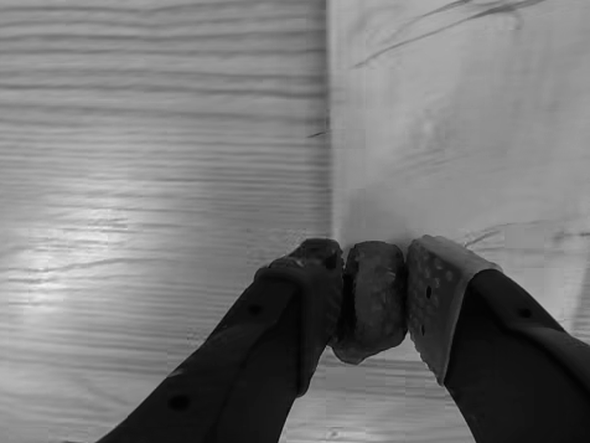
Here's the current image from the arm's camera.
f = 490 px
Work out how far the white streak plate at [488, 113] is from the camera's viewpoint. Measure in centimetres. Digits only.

9.6

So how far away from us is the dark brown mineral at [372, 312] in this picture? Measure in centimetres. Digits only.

12.4

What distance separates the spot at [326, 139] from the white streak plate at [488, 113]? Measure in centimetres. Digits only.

3.8

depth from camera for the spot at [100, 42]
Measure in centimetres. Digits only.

12.0

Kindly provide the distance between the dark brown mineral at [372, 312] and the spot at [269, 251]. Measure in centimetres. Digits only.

3.2

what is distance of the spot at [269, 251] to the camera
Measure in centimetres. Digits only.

13.3

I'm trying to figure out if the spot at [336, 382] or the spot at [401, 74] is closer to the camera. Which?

spot at [401, 74]

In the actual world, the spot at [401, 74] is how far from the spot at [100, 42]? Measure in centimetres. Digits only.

7.2

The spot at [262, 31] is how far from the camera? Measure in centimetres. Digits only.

11.2

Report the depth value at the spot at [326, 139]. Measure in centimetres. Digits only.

11.9

